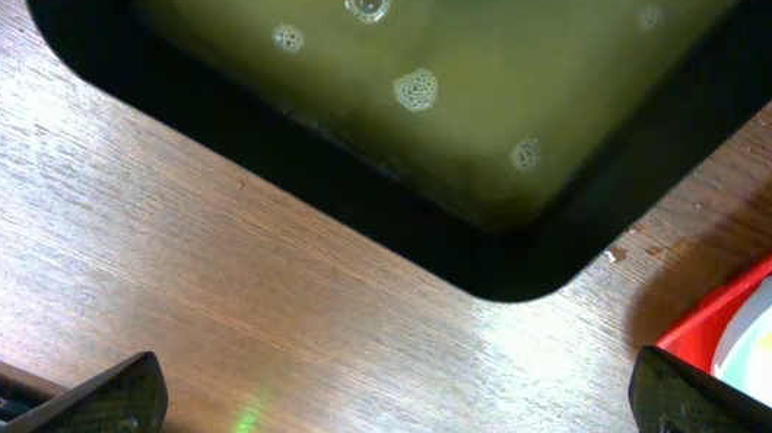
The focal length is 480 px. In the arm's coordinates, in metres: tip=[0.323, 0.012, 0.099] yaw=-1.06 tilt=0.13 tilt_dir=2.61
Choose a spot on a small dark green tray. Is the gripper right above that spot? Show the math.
Small dark green tray: pixel (371, 200)
Going straight down, the gripper lands at: (431, 161)
Gap right in the picture ≈ -0.021 m
Gap up in the picture ≈ -0.008 m
Picture right, in the arm's axes = (cos(yaw), sin(yaw)) = (cos(-1.06), sin(-1.06)) = (0.489, -0.872)
Picture up, in the arm's axes = (-sin(yaw), cos(yaw)) = (0.872, 0.489)
Move = gap right * picture right + gap up * picture up = -0.021 * (0.489, -0.872) + (-0.008) * (0.872, 0.489) = (-0.017, 0.014) m
New position = tip + move = (0.323, 0.012) + (-0.017, 0.014) = (0.306, 0.026) m
Distance to move = sqrt((-0.017)^2 + 0.014^2) = 0.022 m
Lined up (within 0.02 m)? 0.022 >= 0.02, so no
